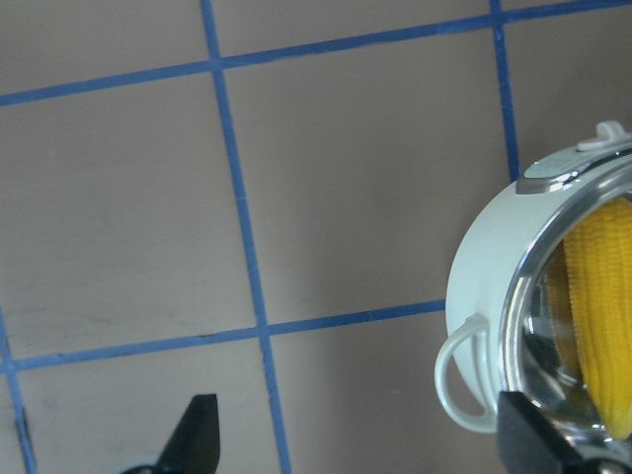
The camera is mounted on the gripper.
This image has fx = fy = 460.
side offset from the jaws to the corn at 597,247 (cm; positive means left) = -17.4
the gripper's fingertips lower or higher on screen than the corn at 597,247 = lower
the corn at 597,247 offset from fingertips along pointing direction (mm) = 148
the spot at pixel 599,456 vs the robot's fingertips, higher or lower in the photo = lower
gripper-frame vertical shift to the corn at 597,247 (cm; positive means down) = -3.6
